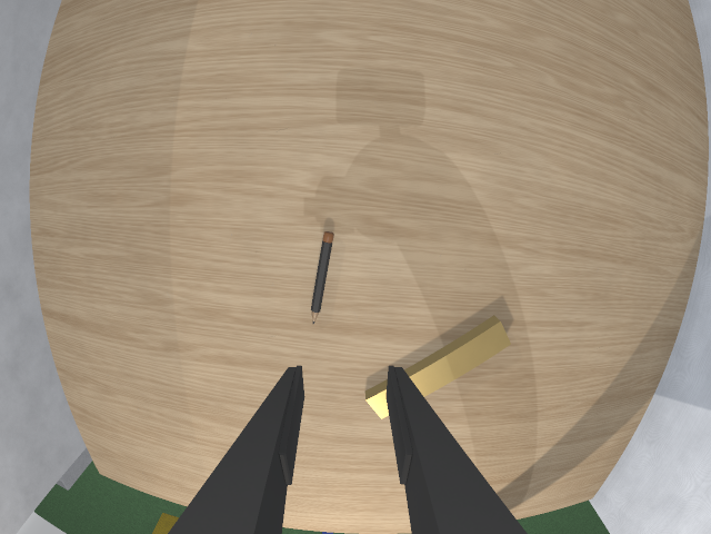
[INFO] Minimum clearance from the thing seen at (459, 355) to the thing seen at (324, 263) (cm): 9.8
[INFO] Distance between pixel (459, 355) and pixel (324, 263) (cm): 16.4
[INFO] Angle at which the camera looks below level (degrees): 76
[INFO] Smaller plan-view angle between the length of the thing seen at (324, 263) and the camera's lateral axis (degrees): 79
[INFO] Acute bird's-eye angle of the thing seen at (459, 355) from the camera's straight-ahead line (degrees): 59
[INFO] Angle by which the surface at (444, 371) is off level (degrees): 0
